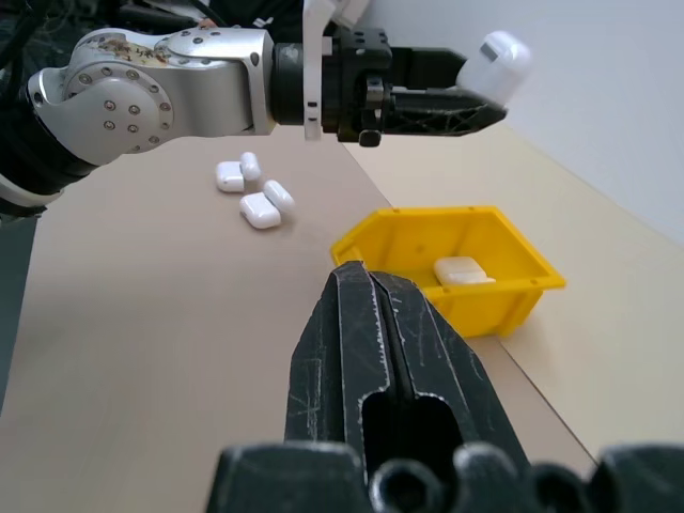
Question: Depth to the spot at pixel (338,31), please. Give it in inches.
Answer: 9.5 inches

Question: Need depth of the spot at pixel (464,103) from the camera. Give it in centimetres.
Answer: 24.4 centimetres

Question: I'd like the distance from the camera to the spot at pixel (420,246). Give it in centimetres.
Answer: 41.6 centimetres

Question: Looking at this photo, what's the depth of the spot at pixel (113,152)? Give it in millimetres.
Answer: 245 millimetres

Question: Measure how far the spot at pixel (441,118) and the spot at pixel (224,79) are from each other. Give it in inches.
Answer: 4.9 inches

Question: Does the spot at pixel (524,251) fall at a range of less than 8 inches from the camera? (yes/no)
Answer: no

